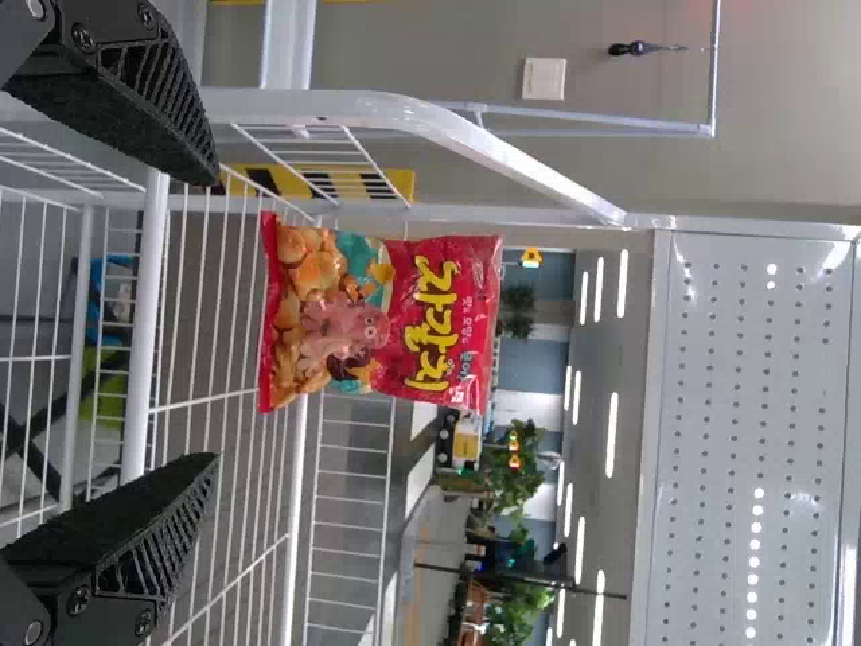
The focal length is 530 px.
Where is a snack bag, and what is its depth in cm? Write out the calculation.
Position in the image: (393, 316)
Edges: (265, 311), (495, 314)
Apparent span = √((495 − 265)² + (314 − 311)²) = 230 px
Physical span ≈ 21.3 cm
Depth = focal length × physical span ÷ apparent span = 530 × 21.3 ÷ 230 = 49.1 cm
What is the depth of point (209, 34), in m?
1.75
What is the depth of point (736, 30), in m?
1.46
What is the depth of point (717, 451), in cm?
49.1
